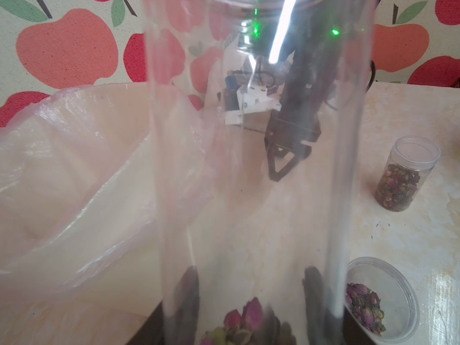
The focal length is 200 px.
The jar at (415, 153) — how long is it?
(A) 0.125 metres
(B) 0.063 metres
(C) 0.032 metres
Answer:
A
